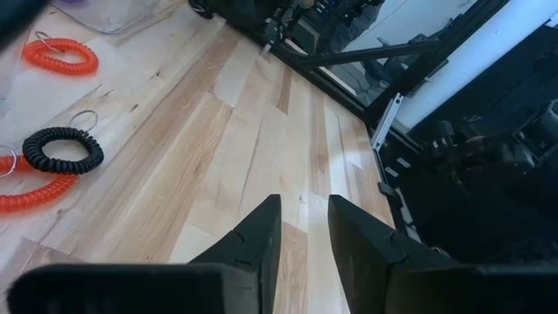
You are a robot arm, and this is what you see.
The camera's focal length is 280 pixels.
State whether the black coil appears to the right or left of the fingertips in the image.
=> left
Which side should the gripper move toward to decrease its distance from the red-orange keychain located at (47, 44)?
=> left
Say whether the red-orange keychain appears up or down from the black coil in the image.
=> up
